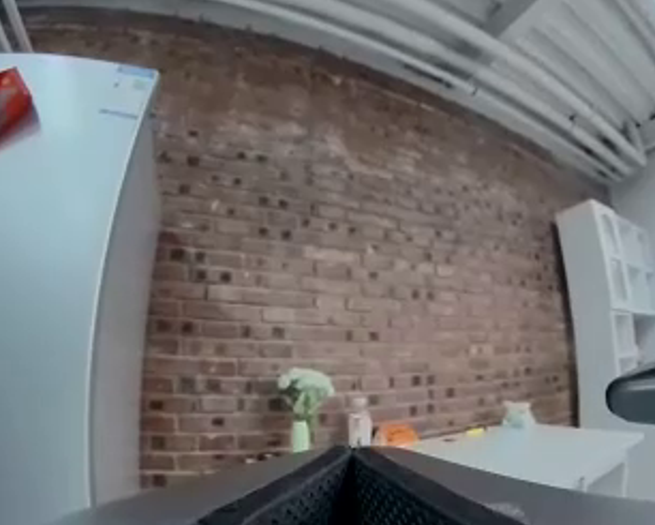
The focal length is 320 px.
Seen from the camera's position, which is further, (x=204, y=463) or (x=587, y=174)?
(x=587, y=174)

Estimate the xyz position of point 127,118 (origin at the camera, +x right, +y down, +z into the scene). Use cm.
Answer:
(-31.4, -22.9, 45.2)

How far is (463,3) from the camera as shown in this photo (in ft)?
4.781

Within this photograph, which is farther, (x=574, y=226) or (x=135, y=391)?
(x=574, y=226)

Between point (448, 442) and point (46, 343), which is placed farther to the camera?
point (448, 442)

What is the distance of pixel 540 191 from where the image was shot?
1870mm

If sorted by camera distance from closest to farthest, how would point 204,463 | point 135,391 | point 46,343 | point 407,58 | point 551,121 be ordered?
point 46,343, point 135,391, point 204,463, point 407,58, point 551,121

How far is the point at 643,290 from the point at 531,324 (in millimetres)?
1068

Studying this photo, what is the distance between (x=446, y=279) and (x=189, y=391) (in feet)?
3.602

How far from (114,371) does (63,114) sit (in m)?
0.422

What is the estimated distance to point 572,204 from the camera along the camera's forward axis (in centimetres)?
202.6

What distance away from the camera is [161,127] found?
42.85 inches

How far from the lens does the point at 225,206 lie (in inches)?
43.24

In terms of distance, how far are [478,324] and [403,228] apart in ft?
1.837

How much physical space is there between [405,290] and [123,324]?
1.007m

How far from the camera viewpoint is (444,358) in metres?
1.247

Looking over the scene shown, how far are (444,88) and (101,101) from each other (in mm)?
1798

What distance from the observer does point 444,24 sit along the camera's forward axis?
1263 millimetres

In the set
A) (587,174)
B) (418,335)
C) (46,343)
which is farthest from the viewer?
(587,174)

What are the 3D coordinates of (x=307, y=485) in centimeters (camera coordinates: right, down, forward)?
(-0.6, 6.0, 7.6)

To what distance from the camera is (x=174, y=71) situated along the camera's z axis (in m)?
1.170

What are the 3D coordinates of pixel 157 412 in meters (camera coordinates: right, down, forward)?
(-0.509, 0.434, 0.841)

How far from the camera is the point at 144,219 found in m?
0.673
